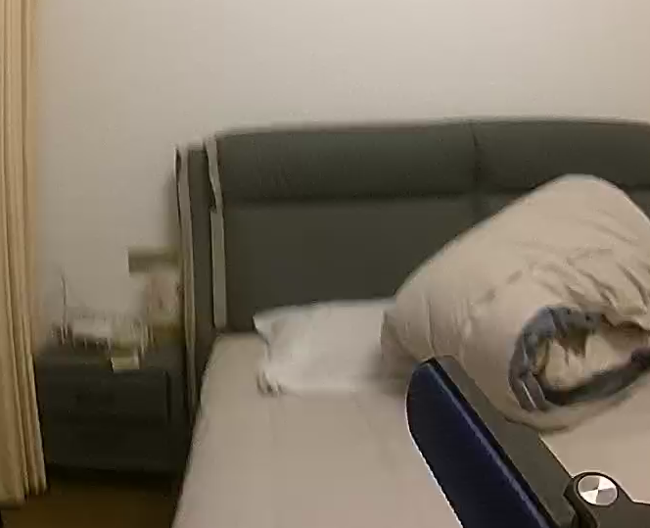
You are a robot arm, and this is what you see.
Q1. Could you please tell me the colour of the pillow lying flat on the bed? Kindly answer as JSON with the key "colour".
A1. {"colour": "white"}

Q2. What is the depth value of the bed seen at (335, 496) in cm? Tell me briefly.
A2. Around 100 cm.

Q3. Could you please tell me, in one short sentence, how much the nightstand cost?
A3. I'm sorry, but I can't tell the nightstand's price from the photo.

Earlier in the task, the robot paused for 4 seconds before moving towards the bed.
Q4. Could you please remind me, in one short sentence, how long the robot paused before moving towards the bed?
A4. The robot paused for 4 seconds.

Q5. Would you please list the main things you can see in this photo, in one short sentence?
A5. I can see a bed with a headboard, a pillow, a rolled-up duvet, a nightstand with some items on it, a curtain and part of the gripper.

